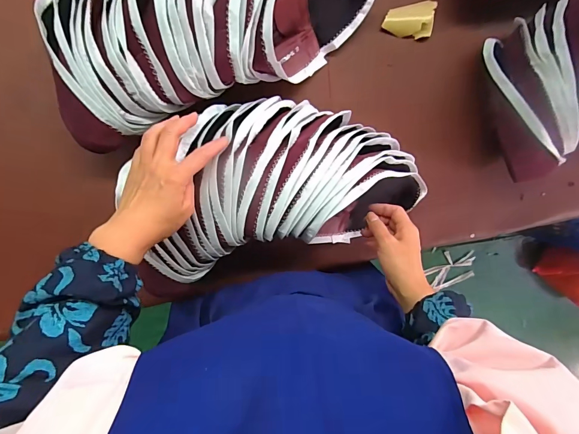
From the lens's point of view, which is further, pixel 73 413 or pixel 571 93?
pixel 571 93

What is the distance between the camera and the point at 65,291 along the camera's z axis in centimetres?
31.5

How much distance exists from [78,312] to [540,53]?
0.689 m

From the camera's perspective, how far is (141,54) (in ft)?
1.405

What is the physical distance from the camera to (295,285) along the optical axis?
0.471 m

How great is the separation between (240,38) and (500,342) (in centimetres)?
42.6

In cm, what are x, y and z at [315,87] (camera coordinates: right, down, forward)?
(4.4, -22.1, 57.7)

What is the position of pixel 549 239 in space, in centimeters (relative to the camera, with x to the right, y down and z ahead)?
(108.5, 9.4, 141.1)

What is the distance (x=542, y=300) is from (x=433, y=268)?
585 millimetres

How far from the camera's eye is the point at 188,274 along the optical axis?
502mm

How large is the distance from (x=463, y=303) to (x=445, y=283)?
3.835 ft

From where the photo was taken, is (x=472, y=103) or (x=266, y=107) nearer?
(x=266, y=107)

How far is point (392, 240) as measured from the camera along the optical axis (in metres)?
0.472

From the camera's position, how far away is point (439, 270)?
1.454 m

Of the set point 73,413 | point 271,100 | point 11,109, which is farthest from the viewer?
point 11,109

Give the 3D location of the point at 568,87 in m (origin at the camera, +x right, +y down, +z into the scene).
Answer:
(0.407, -0.189, 0.494)

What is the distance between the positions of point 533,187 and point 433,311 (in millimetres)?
381

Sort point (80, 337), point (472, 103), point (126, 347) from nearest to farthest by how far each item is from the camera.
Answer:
point (126, 347), point (80, 337), point (472, 103)

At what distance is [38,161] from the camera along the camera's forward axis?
56.8 cm

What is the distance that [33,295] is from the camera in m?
0.324

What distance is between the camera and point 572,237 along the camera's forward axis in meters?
1.303

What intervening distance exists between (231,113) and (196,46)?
3.70 inches

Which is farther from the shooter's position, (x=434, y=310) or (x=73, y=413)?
(x=434, y=310)
